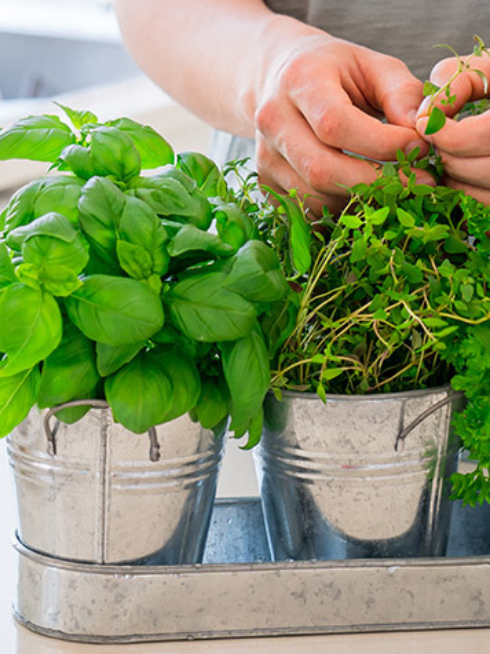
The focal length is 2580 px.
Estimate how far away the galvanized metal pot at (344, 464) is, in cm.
140.2
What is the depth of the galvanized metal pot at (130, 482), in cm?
138.0
